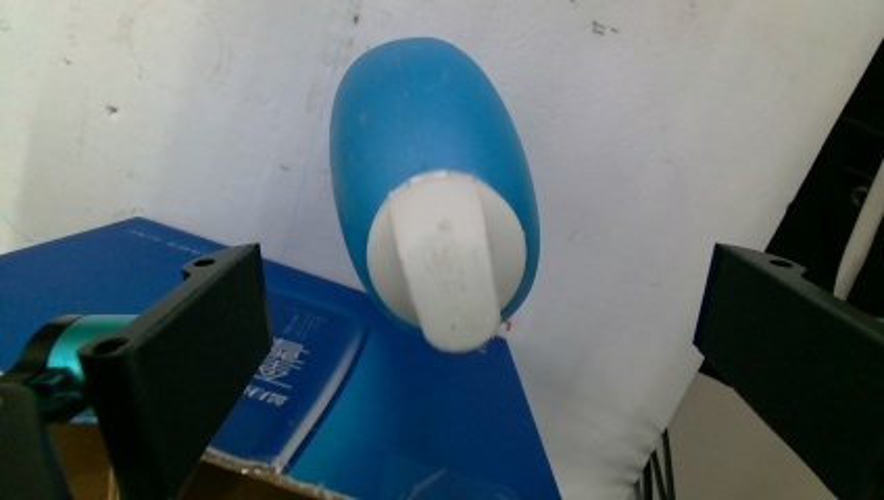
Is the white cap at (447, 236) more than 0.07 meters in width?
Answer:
No.
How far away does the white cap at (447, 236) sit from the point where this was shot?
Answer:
~0.085 meters.
